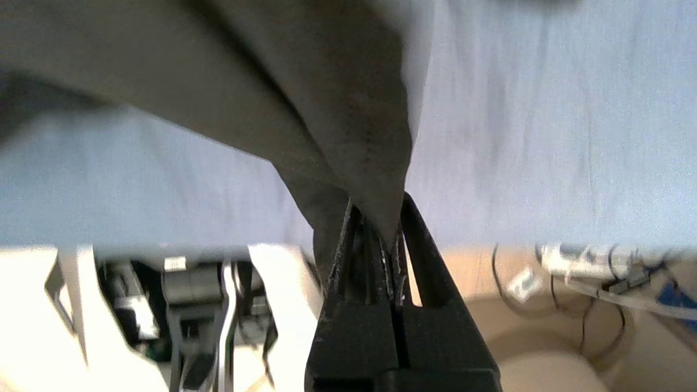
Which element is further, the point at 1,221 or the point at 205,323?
the point at 205,323

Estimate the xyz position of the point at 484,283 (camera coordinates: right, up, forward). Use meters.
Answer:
(0.349, -0.224, 0.908)

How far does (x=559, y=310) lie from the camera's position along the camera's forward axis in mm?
901

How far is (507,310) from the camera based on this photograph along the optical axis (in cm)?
91.6

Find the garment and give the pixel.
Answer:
(338, 109)

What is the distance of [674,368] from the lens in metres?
0.79

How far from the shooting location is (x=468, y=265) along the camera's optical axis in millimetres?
897

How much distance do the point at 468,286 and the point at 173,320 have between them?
0.70 metres

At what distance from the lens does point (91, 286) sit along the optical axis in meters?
0.68

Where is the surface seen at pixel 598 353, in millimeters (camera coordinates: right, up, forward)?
(653, -411, 913)

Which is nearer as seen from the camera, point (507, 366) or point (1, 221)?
point (1, 221)

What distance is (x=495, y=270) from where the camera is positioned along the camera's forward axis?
35.19 inches

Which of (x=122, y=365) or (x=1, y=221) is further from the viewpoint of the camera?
(x=122, y=365)

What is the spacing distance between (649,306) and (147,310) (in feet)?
3.85

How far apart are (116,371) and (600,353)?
1170mm

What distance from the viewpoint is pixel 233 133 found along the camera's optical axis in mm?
146

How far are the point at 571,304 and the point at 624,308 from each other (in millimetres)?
132

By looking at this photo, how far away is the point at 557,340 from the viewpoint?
3.010 ft
